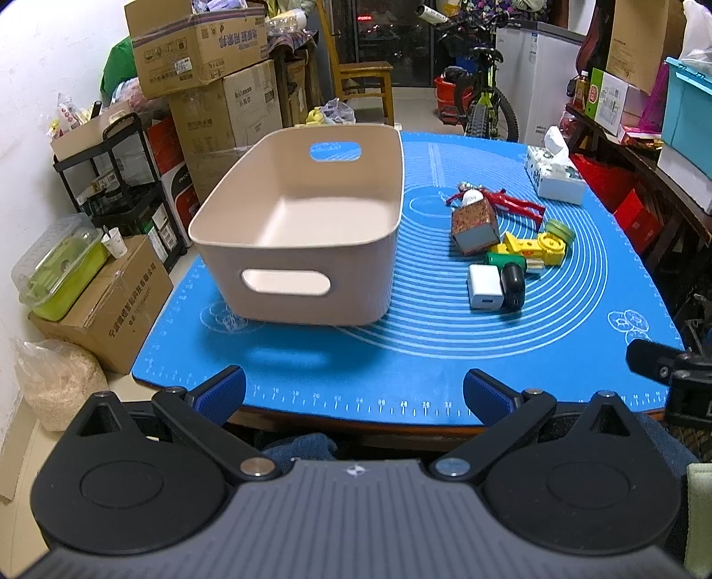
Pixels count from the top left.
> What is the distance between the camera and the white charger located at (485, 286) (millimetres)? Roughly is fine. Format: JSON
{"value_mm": 347}
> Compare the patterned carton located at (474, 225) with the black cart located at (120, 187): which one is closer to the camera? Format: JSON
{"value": "patterned carton"}
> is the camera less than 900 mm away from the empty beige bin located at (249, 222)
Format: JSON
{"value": true}
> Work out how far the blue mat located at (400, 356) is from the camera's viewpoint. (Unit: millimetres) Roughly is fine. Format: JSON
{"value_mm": 323}
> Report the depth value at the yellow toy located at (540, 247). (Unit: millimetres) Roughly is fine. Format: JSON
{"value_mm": 395}
